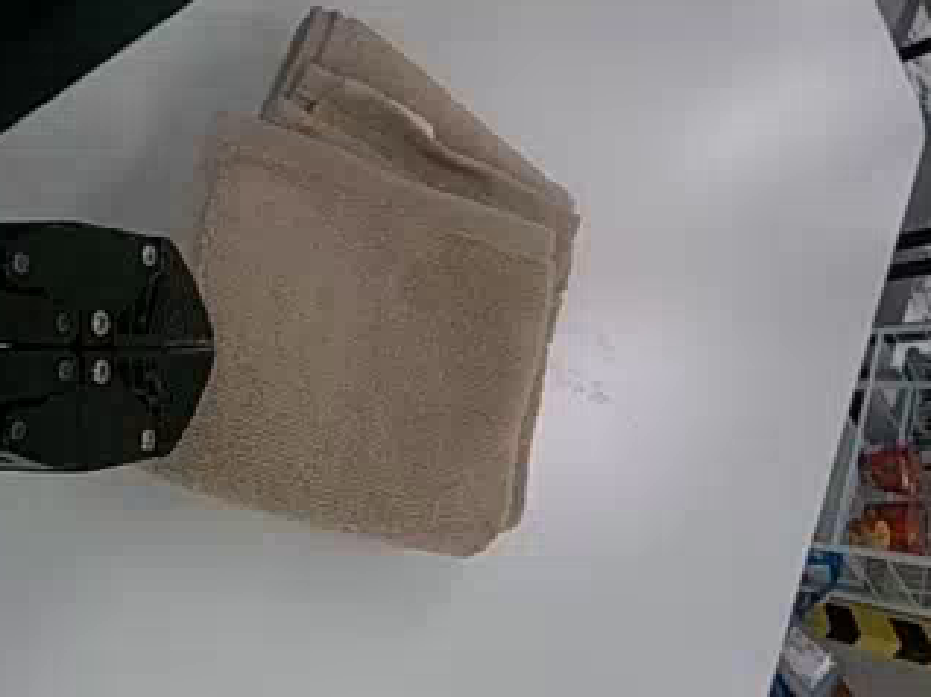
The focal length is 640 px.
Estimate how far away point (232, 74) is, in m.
0.282
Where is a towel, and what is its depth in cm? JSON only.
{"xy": [382, 347], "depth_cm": 25.8}
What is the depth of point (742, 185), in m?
0.530
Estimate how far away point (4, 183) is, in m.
0.229
